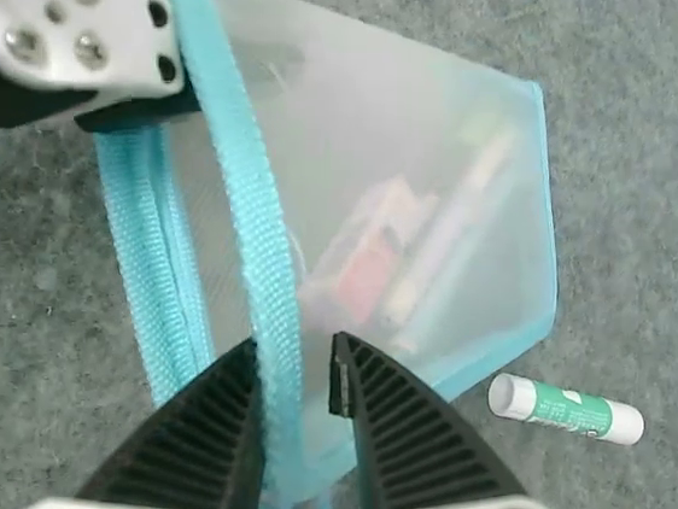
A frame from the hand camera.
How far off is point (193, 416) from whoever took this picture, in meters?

Close to 0.096 meters.

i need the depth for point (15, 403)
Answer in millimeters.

189 millimeters or so.

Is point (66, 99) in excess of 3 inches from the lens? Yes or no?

Yes.

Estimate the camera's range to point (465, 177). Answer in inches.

Roughly 9.9 inches from the viewpoint.

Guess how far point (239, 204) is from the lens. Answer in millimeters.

I'd say 111 millimeters.

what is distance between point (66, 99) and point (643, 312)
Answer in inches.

Approximately 12.0 inches.

